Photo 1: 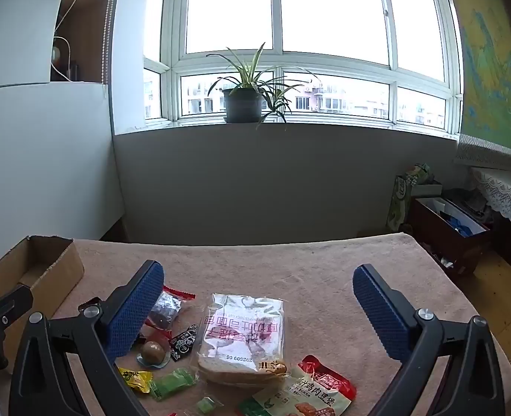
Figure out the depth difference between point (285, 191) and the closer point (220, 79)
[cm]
About 16.9 centimeters further away.
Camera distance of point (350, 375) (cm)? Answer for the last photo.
Somewhere near 17.1 centimeters.
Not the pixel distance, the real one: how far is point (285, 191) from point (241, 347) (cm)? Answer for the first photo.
Around 67.1 centimeters, point to point.
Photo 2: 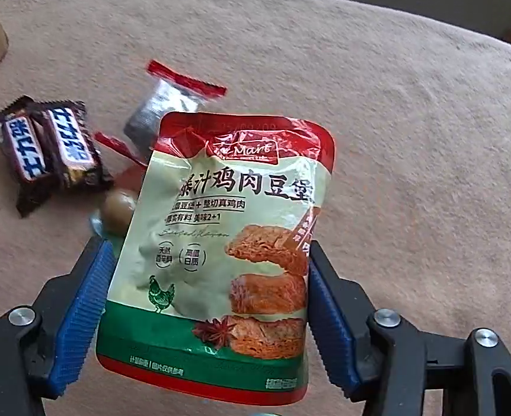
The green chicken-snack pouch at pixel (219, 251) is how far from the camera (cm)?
About 10.5 centimeters.
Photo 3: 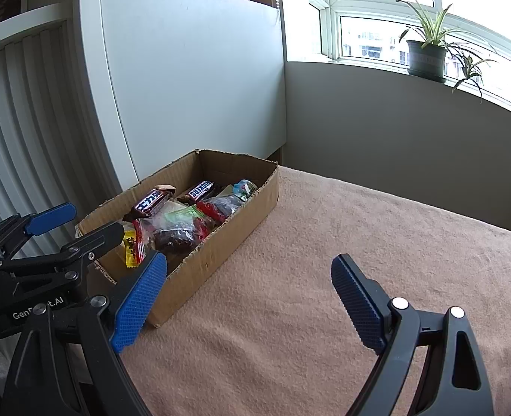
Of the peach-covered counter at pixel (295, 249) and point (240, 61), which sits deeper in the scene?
It's point (240, 61).
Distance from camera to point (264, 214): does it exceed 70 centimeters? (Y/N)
N.
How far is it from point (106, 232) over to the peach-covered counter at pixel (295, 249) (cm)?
I get 21.1 centimeters.
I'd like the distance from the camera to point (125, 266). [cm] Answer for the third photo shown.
It's about 25.2 centimeters away.
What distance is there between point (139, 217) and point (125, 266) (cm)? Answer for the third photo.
~6.8 centimeters
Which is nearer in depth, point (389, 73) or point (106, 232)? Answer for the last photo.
Point (106, 232) is nearer.
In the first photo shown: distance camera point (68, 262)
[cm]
26.4 centimeters from the camera.
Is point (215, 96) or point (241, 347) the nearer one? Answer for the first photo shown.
Point (241, 347).
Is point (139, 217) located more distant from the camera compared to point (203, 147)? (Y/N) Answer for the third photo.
N.
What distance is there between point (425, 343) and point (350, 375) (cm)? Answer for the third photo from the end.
The distance is about 18.2 centimeters.
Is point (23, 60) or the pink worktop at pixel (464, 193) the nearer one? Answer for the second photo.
The pink worktop at pixel (464, 193), I think.
